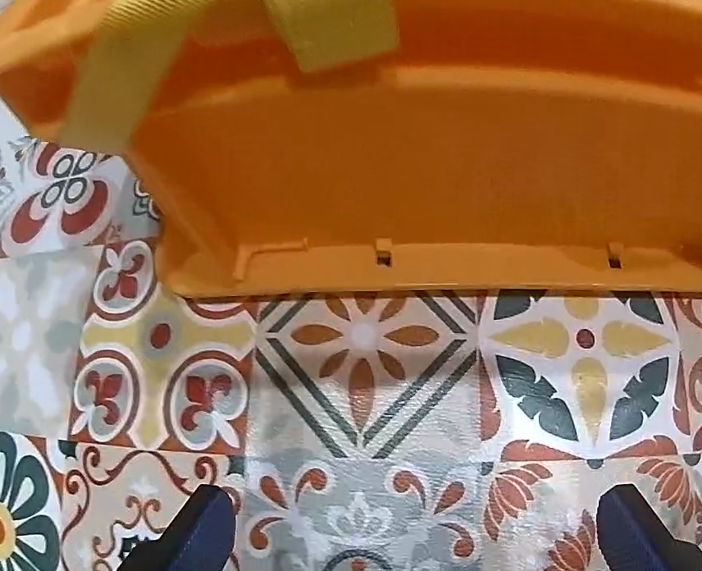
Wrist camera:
So how far away from us is the orange plastic caddy at <463, 124> in this picture?
Answer:
The camera is separated from the orange plastic caddy at <463, 124> by 12.3 cm.
Along the viewing direction, how far away is the surface at <637, 513>?
Answer:
Relative to the camera, the surface at <637, 513> sits at a depth of 8.4 cm.
Camera-to-surface at <168, 54> range?
Answer:
The distance from the camera to the surface at <168, 54> comes out to 9.0 cm.
what is distance of the surface at <266, 5> to the camera
Answer:
The camera sees the surface at <266, 5> at a depth of 8.2 cm.
Find out if the surface at <312, 38> is farther than 20 cm from the camera
Yes or no?
Answer:
No
I'd like to know which is nearer the camera: the surface at <97, 4> or the surface at <18, 342>.
Answer:
When the surface at <97, 4> and the surface at <18, 342> are compared by distance to the camera, the closer is the surface at <97, 4>.
